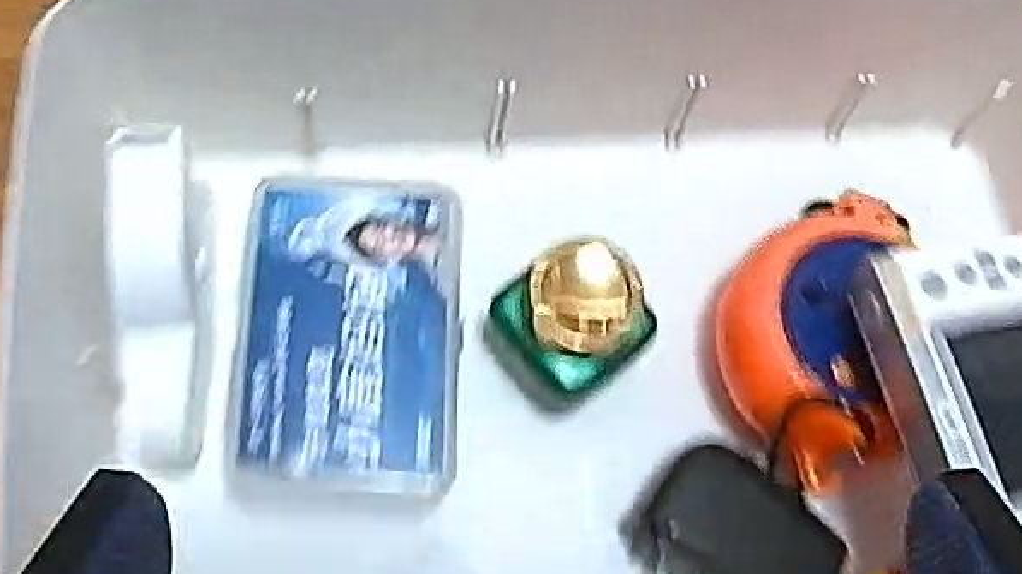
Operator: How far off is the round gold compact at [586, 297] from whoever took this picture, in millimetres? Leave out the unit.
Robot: 265
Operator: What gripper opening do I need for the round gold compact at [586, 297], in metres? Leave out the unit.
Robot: 0.030
